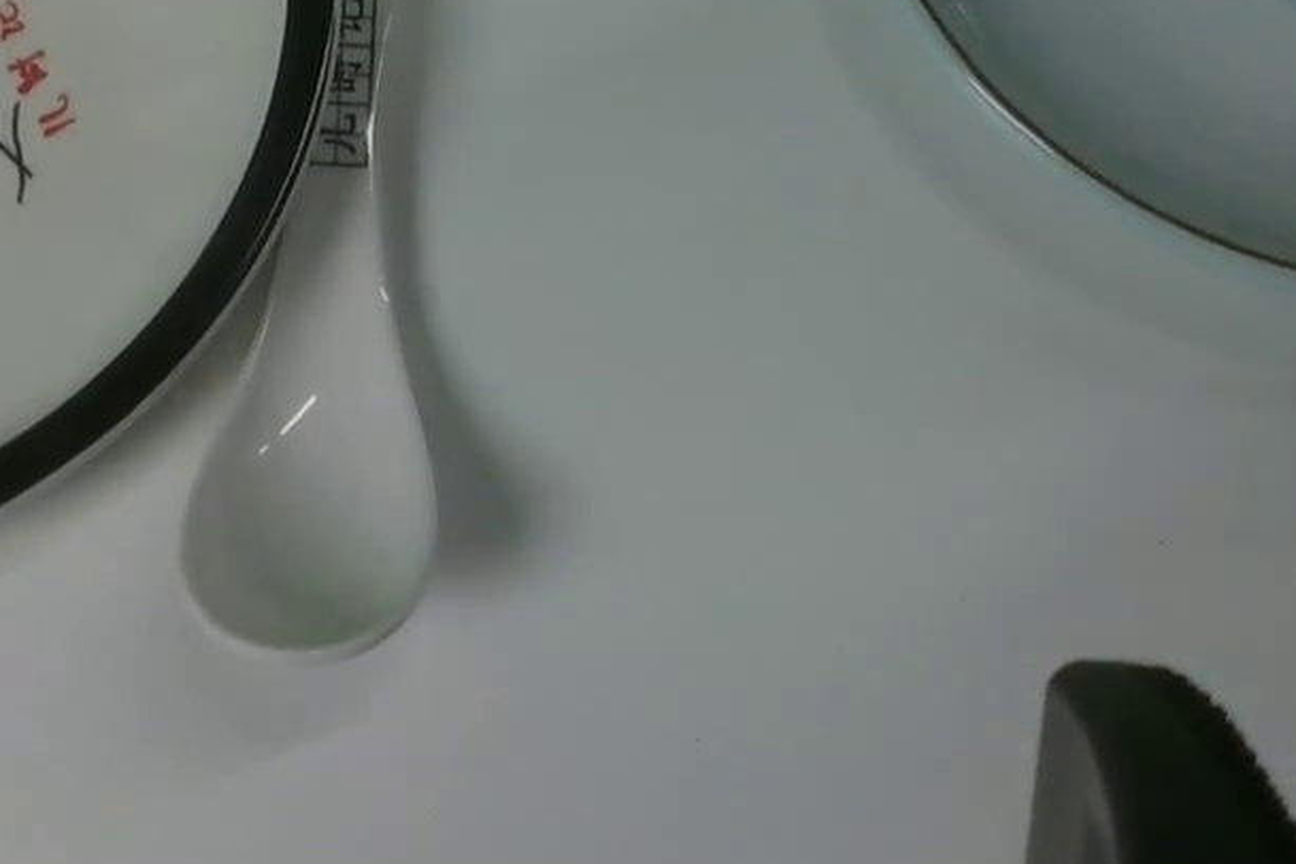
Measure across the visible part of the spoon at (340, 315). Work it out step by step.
True size ≈ 8.6 cm
Edges: (292, 653), (368, 120)
Apparent size = √((368 - 292)² + (653 - 120)²) = 538 px
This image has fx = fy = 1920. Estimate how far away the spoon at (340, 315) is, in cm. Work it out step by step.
Depth = focal length × true size / apparent size = 1920 × 8.6 / 538 = 30.7 cm
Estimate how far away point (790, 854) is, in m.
0.287
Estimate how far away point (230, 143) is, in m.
0.300
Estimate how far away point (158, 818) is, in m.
0.286
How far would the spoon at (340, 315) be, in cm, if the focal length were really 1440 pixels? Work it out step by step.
Depth = focal length × true size / apparent size = 1440 × 8.6 / 538 = 23.0 cm
